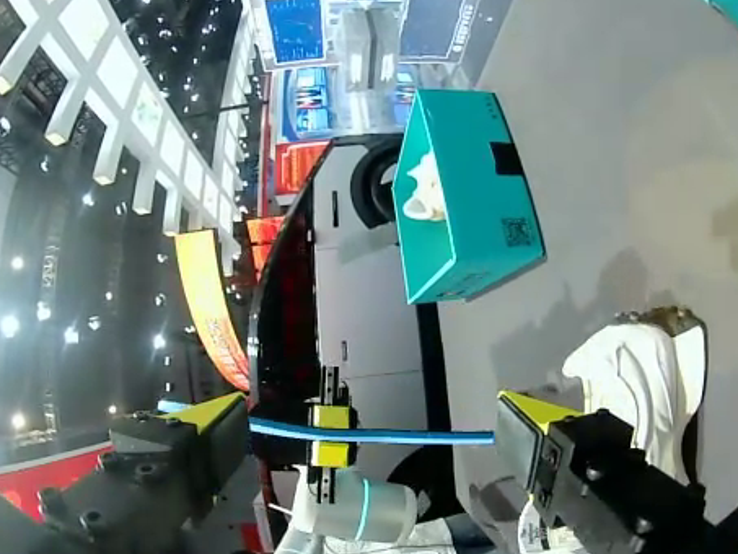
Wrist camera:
From the camera's viewpoint, the closer of point (136,65) and point (499,114) is point (499,114).
From where the picture was taken, point (385,396) is about 2.59m away.
In this image, the depth of point (245,225) is roughly 6.79m.
The distance between the camera and point (388,121) comes out to 5.71m.
The distance between the lens and point (466,272) is 0.50m.
